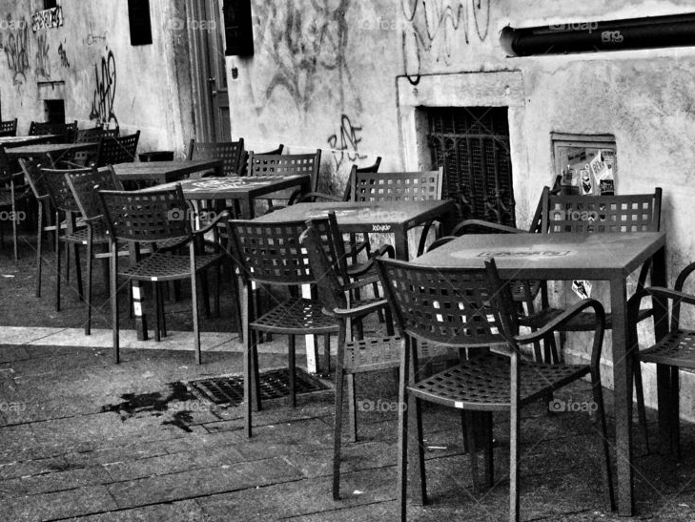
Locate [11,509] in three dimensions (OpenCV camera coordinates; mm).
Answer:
(-1338, 988, 5031)

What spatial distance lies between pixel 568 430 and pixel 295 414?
1.35 metres

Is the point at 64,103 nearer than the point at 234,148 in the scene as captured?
No

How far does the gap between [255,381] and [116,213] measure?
5.55 feet

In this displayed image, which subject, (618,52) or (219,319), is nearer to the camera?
(618,52)

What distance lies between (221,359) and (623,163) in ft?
8.75

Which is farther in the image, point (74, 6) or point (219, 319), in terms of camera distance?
point (74, 6)

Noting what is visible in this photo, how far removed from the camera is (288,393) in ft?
21.4

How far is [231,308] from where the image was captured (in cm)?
885

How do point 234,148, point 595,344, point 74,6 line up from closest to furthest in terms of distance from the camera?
point 595,344 → point 234,148 → point 74,6

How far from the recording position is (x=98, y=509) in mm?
4971

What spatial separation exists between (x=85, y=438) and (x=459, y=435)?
176 cm

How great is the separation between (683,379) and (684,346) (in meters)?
0.96

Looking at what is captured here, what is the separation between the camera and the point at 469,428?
16.7ft

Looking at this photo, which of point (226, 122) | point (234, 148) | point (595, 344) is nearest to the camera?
point (595, 344)

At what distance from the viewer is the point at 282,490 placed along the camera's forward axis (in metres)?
5.09

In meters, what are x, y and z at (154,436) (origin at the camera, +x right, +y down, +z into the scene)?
(-0.90, 0.82, 5.91)

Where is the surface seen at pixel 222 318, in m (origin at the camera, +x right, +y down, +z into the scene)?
(-0.85, 0.39, 8.54)

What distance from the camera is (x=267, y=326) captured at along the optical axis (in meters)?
5.76

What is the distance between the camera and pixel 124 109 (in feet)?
46.7

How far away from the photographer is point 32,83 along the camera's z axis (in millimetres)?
18548

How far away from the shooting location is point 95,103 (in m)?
15.4

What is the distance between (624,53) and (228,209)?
3.51 metres
